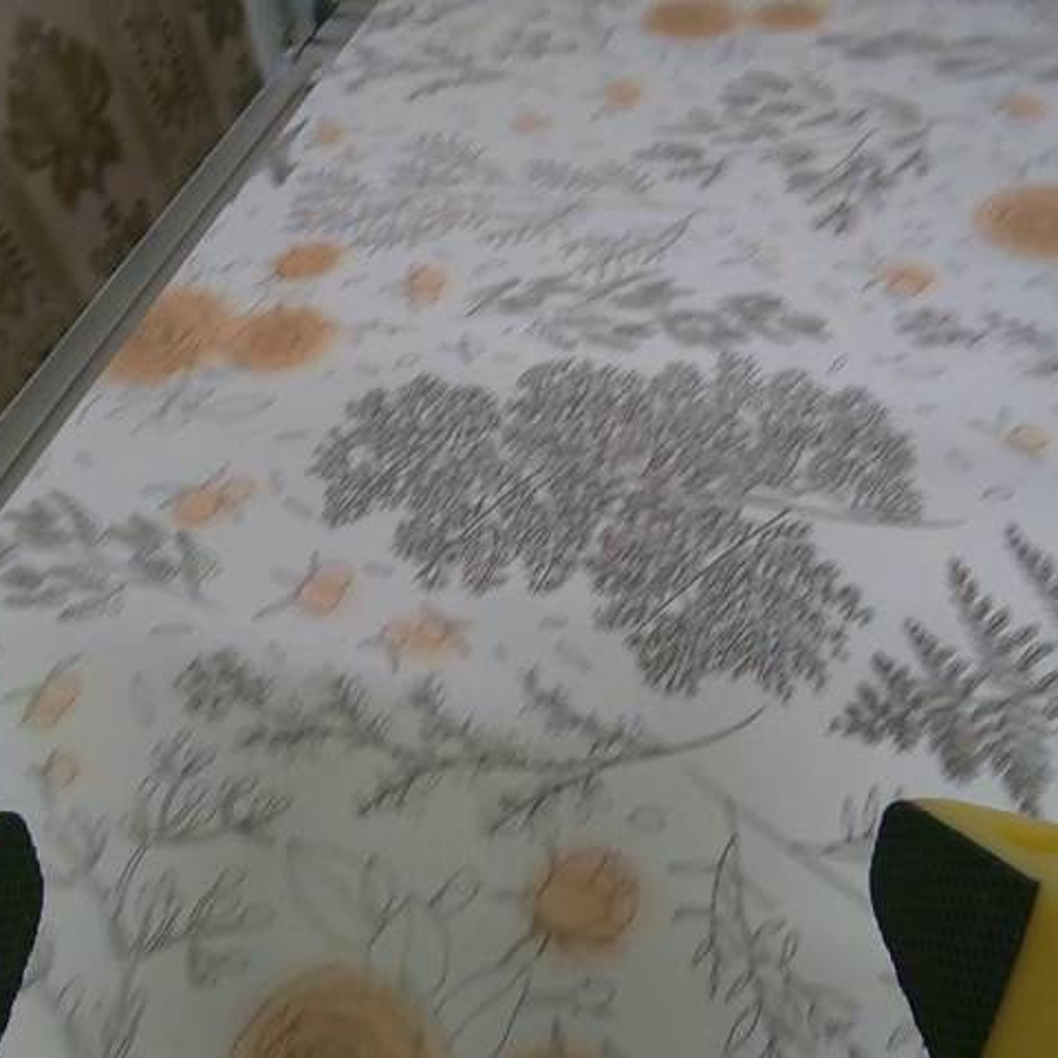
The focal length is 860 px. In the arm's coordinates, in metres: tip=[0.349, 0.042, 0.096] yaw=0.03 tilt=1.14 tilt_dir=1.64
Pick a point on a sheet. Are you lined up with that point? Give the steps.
Sheet: at (596, 490)
Spot straight below the gripper: (491, 998)
Gap right in the picture ≈ 0.032 m
Gap up in the picture ≈ 0.116 m
Picture right, in the arm's axes = (cos(yaw), sin(yaw)) = (cos(0.03), sin(0.03)) = (1.000, 0.030)
Picture up, in the arm's axes = (-sin(yaw), cos(yaw)) = (-0.030, 1.000)
Move = gap right × picture right + gap up × picture up = 0.032 × (1.000, 0.030) + 0.116 × (-0.030, 1.000) = (0.029, 0.117) m
Target = tip + move = (0.349, 0.042) + (0.029, 0.117) = (0.378, 0.159) m
Distance to move = √(0.029² + 0.117²) = 0.121 m
Lined up (within 0.02 m)? 0.121 ≥ 0.02, so no
